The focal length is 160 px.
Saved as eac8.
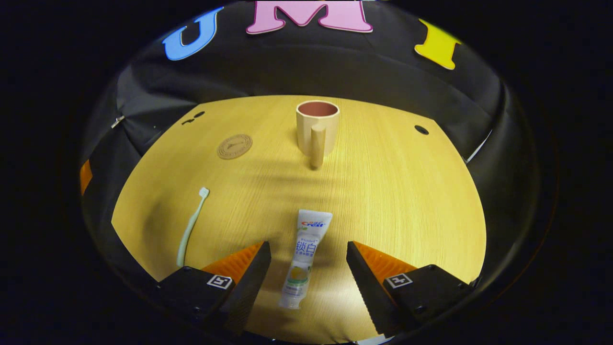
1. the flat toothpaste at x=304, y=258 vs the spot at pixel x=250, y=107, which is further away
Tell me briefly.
Farther: the spot at pixel x=250, y=107
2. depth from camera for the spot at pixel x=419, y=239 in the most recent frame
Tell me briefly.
Roughly 18.6 centimeters from the viewpoint.
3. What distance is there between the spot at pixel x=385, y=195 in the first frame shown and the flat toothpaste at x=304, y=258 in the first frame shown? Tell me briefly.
About 17.9 centimeters, straight-line.
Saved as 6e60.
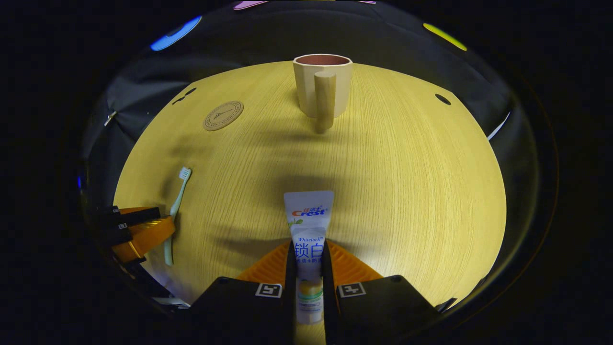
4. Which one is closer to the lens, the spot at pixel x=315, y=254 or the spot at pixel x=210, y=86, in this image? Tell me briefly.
The closer one is the spot at pixel x=315, y=254.
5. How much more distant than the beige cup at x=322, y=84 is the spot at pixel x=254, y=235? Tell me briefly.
About 2.4 centimeters.
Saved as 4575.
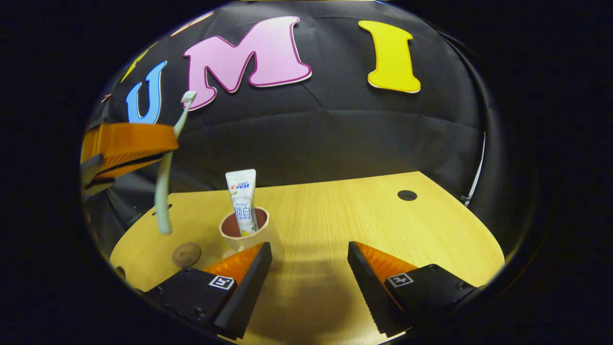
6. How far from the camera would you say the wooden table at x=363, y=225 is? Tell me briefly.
The wooden table at x=363, y=225 sits about 26.7 centimeters away.
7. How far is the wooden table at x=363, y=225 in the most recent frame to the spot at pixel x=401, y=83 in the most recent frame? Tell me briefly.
The distance is about 41.6 centimeters.
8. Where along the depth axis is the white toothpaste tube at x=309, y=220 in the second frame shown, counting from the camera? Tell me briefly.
It's about 13.1 centimeters away.
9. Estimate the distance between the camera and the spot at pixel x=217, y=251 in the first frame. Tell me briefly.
About 18.5 centimeters from the camera.
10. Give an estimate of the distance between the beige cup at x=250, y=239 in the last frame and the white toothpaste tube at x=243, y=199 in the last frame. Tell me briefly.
The distance is about 6.6 centimeters.
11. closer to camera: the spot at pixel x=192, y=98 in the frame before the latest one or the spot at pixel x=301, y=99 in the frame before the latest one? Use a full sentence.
The spot at pixel x=301, y=99 in the frame before the latest one is closer.
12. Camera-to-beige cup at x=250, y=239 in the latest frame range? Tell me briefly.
It's 16.4 centimeters away.
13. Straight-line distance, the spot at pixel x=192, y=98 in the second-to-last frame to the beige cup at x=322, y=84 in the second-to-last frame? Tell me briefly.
I get 47.2 centimeters.
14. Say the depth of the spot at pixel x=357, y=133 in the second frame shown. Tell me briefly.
About 20.0 centimeters.
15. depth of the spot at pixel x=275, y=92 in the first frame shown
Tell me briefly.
Its depth is about 51.2 centimeters.
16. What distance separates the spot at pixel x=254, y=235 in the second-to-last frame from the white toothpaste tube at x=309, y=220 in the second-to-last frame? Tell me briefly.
It comes to 6.9 centimeters.
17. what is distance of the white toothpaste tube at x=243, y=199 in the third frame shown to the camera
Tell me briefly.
Estimated at 20.1 centimeters.
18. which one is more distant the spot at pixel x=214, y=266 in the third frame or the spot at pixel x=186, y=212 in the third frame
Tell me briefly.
the spot at pixel x=186, y=212 in the third frame
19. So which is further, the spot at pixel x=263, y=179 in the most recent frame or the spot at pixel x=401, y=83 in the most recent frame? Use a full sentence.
The spot at pixel x=263, y=179 in the most recent frame is further.
